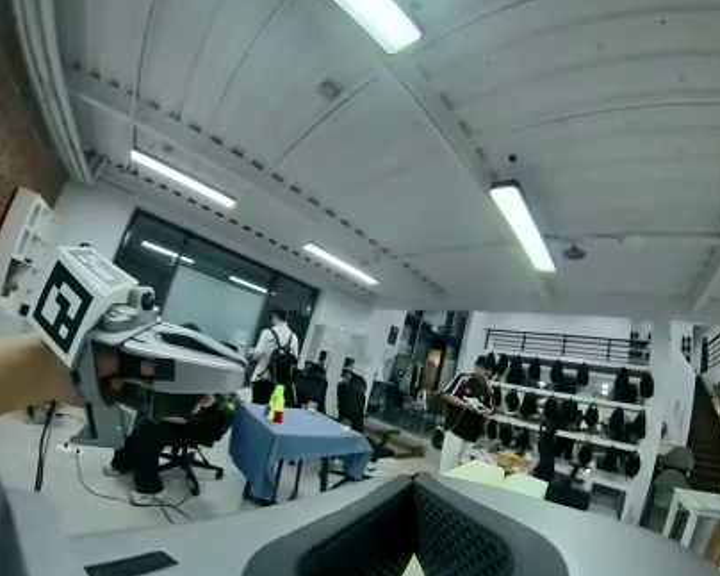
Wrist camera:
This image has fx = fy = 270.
Quick one: depth of the surface at 656,318?
Answer: 2.03 meters.
Range to the surface at 535,389?
Answer: 2.47 meters from the camera.
What's farther from the viewpoint: the surface at 610,459 or the surface at 537,407?
Answer: Probably the surface at 537,407.
